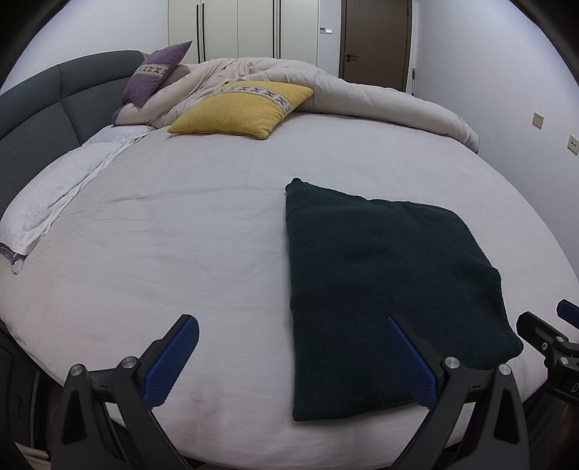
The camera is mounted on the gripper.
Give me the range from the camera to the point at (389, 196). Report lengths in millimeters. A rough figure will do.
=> 351 mm.
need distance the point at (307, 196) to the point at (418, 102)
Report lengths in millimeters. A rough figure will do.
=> 908 mm.
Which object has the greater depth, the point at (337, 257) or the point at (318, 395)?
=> The point at (337, 257).
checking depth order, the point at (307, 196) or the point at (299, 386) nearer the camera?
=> The point at (299, 386).
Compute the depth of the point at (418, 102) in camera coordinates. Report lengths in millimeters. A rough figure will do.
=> 713 mm.
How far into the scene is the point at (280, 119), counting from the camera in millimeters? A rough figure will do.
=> 605 mm.
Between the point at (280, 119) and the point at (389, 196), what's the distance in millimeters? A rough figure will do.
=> 449 mm.
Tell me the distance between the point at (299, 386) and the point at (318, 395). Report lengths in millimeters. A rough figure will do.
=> 16 mm.
